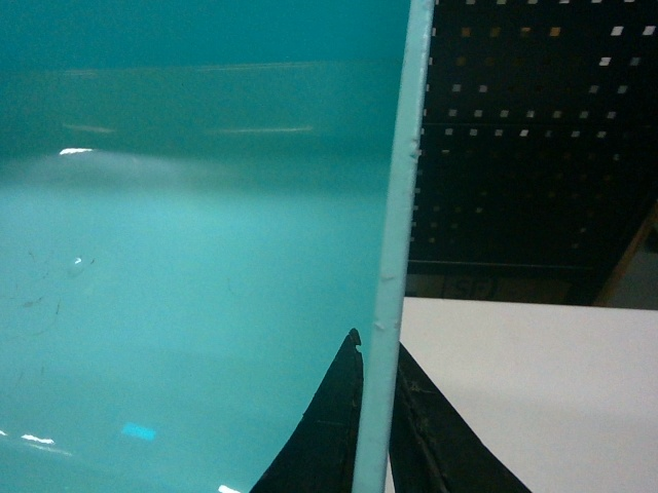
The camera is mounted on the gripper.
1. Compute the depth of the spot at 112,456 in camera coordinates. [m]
0.161 meters
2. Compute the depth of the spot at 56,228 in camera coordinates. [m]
0.194 meters
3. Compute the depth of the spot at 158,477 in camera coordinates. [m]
0.155 meters
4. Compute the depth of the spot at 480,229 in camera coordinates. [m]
0.752 meters
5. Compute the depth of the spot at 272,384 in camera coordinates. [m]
0.154 meters
